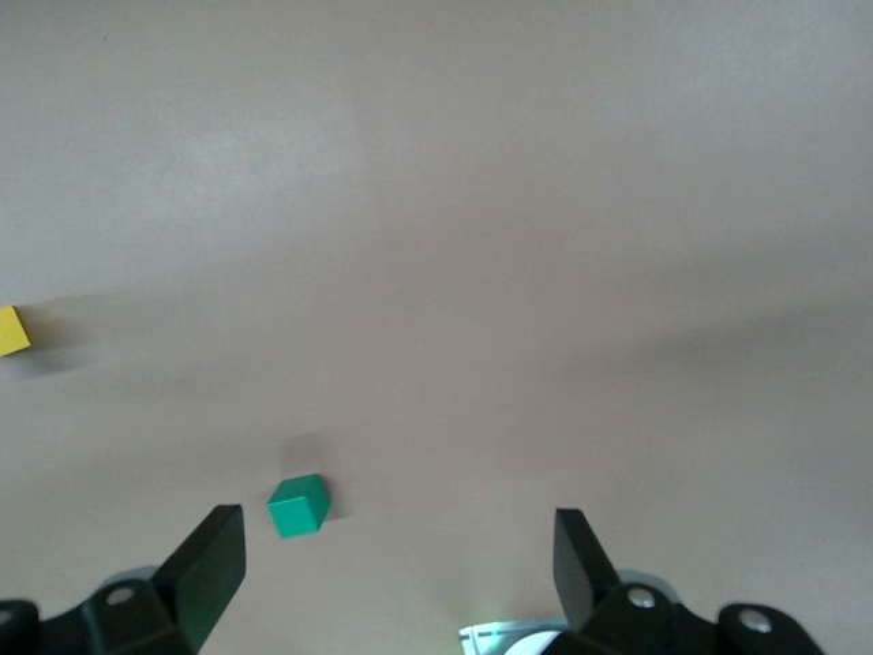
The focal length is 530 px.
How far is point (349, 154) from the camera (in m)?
0.533
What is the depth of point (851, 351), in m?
0.548
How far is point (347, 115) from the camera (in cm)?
52.4
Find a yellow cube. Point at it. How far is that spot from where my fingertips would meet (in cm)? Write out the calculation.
Where the fingertips would meet: at (405, 521), depth ≈ 16.4 cm
Yellow cube: at (11, 330), depth ≈ 59.6 cm
Ahead = object depth - fingertip depth = 59.6 - 16.4 = 43.2 cm
Right of the fingertips ≈ -47.8 cm
Down from the fingertips ≈ -5.8 cm
Total distance = sqrt(ahead^2 + right^2 + down^2) = sqrt(43.2^2 + (-47.8)^2 + (-5.8)^2) = 64.7 cm
